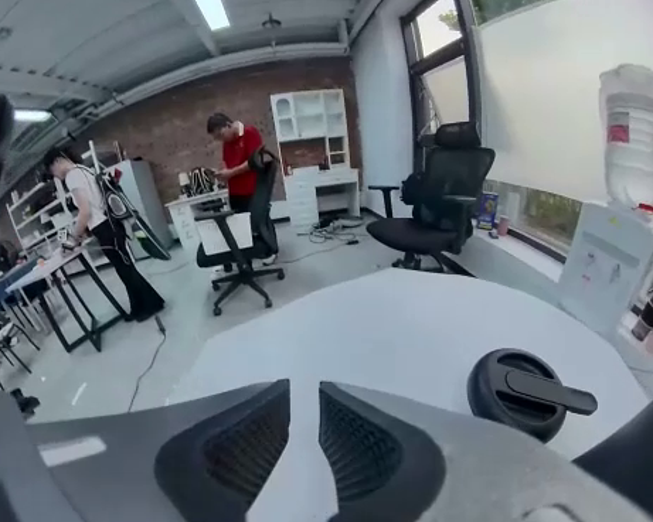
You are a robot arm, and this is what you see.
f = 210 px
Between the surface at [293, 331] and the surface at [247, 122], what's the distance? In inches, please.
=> 134.5 inches
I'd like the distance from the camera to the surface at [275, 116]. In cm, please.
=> 261.8 centimetres
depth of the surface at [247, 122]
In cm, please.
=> 272.7 centimetres
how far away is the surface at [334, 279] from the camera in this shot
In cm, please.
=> 175.2 centimetres
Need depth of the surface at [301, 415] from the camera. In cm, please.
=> 18.1 centimetres
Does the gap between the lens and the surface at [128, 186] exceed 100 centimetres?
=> yes
